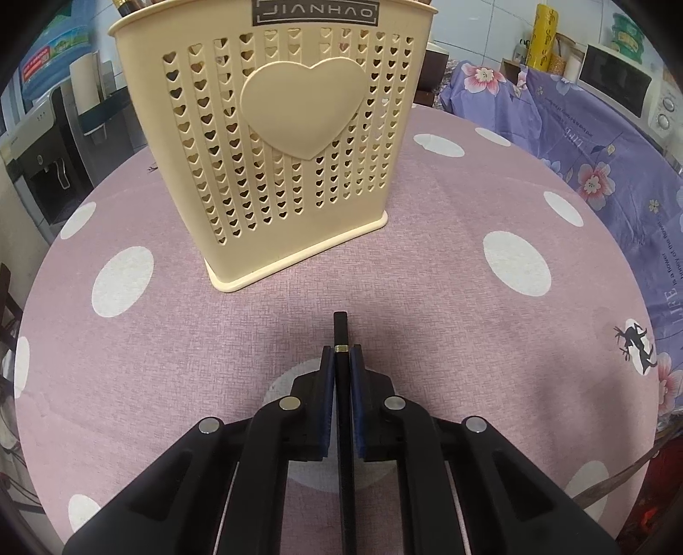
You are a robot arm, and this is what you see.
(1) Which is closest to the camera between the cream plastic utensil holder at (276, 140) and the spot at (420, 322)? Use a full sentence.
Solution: Between the cream plastic utensil holder at (276, 140) and the spot at (420, 322), the one that comes first in depth is the cream plastic utensil holder at (276, 140).
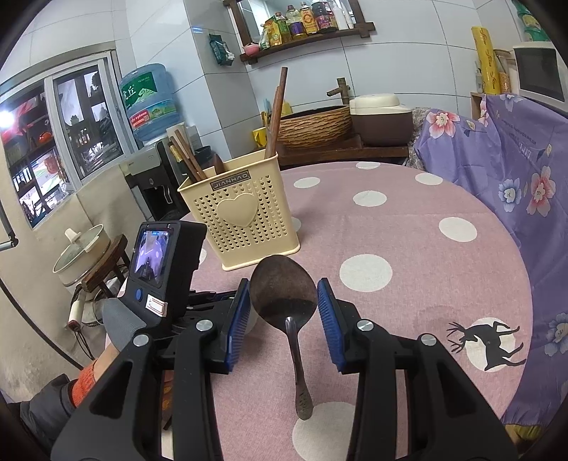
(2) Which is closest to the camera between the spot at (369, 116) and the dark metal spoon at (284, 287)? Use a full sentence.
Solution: Between the spot at (369, 116) and the dark metal spoon at (284, 287), the one that comes first in depth is the dark metal spoon at (284, 287).
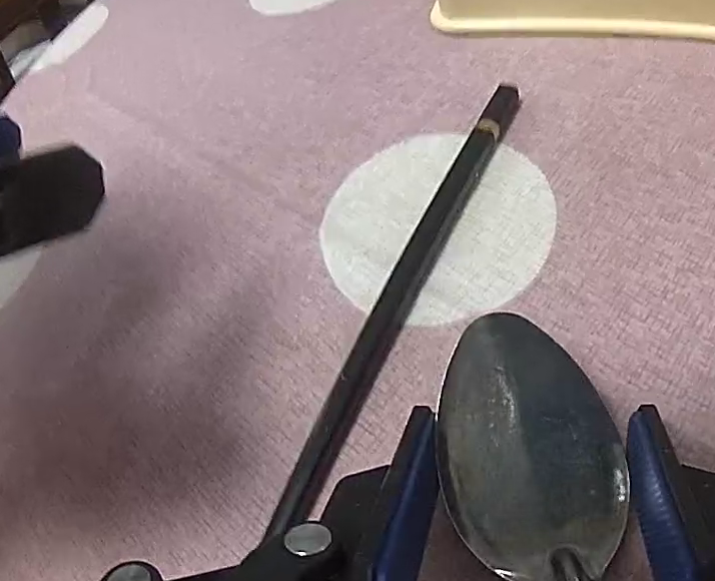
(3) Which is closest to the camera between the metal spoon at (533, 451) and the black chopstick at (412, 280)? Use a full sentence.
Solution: Between the metal spoon at (533, 451) and the black chopstick at (412, 280), the one that comes first in depth is the metal spoon.
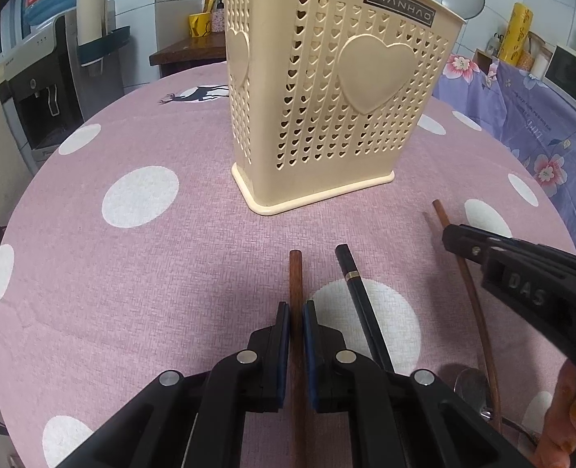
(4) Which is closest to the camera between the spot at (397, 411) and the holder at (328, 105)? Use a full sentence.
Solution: Between the spot at (397, 411) and the holder at (328, 105), the one that comes first in depth is the spot at (397, 411).
